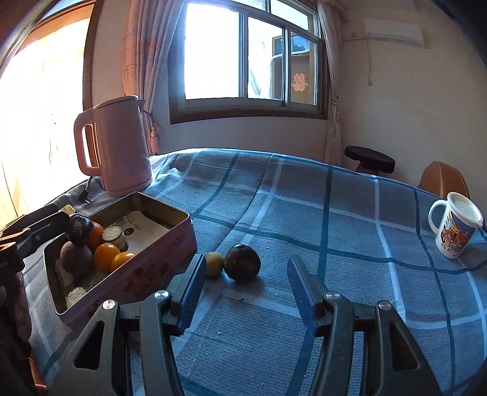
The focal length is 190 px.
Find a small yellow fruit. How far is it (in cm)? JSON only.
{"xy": [214, 263], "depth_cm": 19.1}
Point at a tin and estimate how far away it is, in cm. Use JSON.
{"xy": [137, 274], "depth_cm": 15.9}
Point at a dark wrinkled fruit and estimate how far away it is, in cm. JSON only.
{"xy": [243, 262], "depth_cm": 18.9}
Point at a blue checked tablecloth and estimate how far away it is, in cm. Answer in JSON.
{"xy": [335, 213], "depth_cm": 30.3}
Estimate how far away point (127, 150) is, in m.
0.350
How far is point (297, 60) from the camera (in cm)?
151.5
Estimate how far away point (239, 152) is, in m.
0.425
